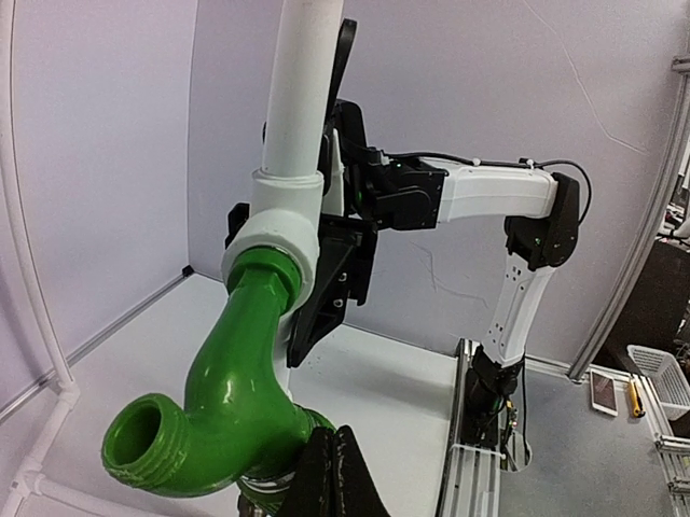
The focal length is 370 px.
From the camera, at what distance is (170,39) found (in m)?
0.662

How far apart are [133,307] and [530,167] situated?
85.5cm

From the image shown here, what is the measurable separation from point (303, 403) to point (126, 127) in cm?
64.3

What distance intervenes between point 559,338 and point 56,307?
107.2cm

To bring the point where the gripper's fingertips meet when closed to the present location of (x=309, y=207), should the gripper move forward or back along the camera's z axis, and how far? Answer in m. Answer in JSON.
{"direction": "forward", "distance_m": 0.066}

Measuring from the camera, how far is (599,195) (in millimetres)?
581

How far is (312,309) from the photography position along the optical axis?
0.202 meters

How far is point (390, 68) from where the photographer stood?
62.2 centimetres

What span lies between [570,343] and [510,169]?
1.909 feet

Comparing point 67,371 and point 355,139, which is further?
point 67,371

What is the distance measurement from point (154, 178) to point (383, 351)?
2.137 feet

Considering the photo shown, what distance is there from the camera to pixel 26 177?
0.447m

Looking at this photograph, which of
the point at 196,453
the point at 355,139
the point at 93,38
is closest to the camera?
the point at 196,453

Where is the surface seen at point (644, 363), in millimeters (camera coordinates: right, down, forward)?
(1290, 467, 1109)

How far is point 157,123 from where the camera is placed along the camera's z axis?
0.720m

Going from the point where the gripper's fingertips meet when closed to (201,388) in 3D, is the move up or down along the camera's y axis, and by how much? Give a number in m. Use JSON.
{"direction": "up", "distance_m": 0.018}

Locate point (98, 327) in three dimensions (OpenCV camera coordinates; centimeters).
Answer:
(-52.7, 17.0, 68.9)

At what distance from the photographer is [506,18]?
517 millimetres

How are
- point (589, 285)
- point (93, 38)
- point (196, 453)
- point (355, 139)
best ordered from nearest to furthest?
point (196, 453) → point (355, 139) → point (93, 38) → point (589, 285)

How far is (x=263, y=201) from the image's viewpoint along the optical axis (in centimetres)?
15.6

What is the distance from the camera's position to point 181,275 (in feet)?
3.159

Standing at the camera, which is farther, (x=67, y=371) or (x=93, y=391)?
(x=93, y=391)

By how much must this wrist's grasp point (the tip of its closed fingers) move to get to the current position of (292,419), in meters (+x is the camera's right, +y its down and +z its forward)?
(-0.012, -0.007, -0.002)

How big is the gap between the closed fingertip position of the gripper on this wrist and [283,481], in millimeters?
20

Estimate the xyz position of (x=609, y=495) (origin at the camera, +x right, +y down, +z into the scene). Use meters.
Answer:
(0.498, 0.444, 0.432)

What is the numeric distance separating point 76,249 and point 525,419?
3.093 feet

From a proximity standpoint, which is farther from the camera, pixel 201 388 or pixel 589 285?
pixel 589 285
